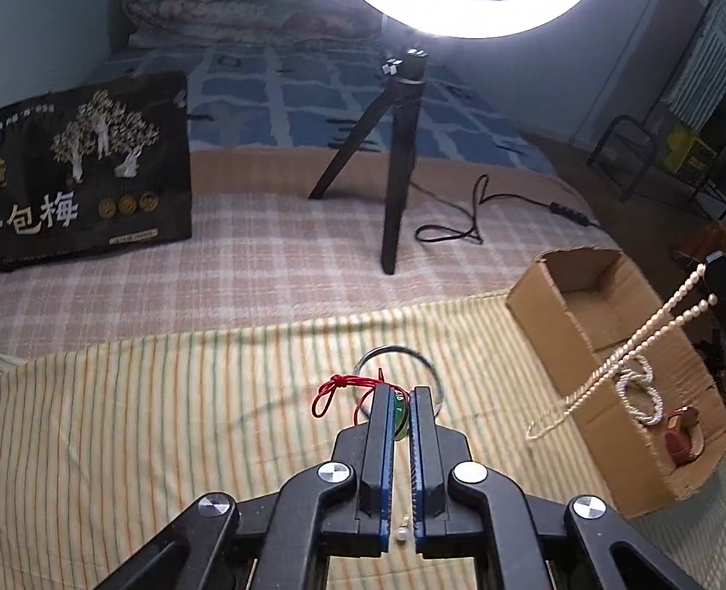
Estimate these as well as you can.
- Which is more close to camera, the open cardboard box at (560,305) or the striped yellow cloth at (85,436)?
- The striped yellow cloth is in front.
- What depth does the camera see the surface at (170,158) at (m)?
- About 0.273 m from the camera.
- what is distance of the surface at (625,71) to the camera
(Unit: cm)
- 146.9 cm or so.
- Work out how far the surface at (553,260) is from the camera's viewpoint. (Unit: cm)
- 33.7 cm.
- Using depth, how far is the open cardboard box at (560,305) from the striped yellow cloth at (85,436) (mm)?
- Best guess: 367 mm.
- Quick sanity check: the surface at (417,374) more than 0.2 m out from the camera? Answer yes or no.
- yes
